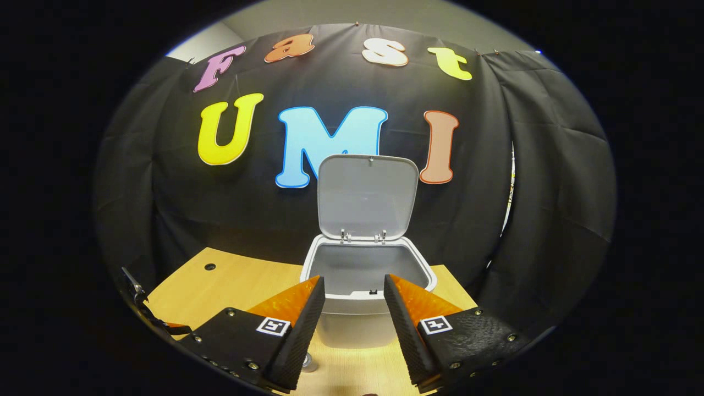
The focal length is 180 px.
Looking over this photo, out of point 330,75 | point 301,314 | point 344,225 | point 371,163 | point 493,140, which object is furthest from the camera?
point 493,140

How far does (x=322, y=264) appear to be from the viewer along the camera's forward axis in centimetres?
36.5

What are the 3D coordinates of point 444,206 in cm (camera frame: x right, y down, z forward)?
(33.7, 1.3, 58.8)

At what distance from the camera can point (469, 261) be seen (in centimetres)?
60.9

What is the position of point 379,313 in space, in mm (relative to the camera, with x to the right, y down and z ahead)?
(38, 176, 200)

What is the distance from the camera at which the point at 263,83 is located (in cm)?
41.7

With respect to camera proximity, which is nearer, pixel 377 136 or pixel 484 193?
pixel 377 136

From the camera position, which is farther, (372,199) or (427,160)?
(427,160)

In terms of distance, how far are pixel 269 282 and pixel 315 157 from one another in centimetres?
49.3

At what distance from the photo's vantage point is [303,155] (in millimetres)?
498

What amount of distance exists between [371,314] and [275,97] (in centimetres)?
69.0

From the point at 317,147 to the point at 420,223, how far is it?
0.458 metres

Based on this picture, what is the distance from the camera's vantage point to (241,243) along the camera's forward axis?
1.915 ft

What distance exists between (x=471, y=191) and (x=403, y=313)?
2.162 feet

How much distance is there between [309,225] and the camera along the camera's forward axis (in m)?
0.569

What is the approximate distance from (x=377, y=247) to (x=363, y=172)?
0.603ft

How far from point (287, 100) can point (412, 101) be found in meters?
0.413

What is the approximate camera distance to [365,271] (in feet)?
1.294

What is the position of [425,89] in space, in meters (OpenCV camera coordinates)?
(0.259, -0.459, 0.456)

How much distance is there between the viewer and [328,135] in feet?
1.587

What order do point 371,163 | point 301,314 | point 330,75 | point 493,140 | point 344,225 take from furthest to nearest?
point 493,140, point 330,75, point 344,225, point 371,163, point 301,314

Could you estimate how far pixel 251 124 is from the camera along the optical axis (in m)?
0.459

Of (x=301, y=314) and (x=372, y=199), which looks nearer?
(x=301, y=314)
